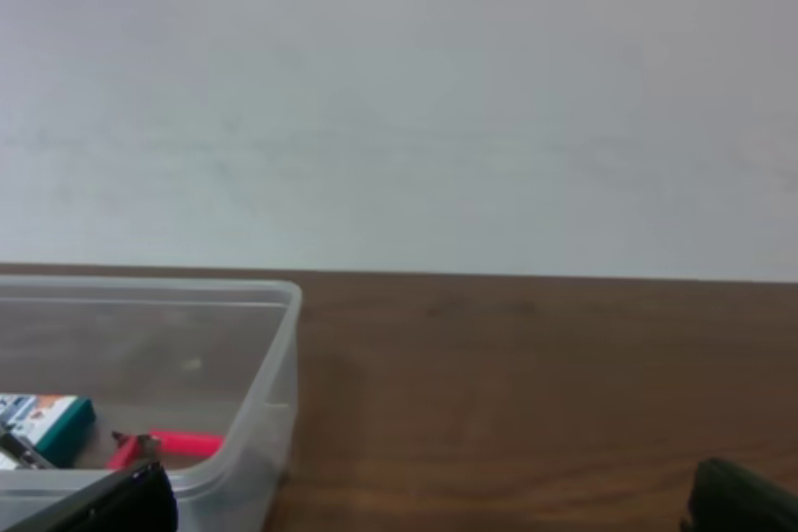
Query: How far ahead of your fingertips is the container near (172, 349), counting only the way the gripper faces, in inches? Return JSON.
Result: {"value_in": 11.1}
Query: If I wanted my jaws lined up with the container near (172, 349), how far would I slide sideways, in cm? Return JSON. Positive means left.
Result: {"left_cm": 18.5}
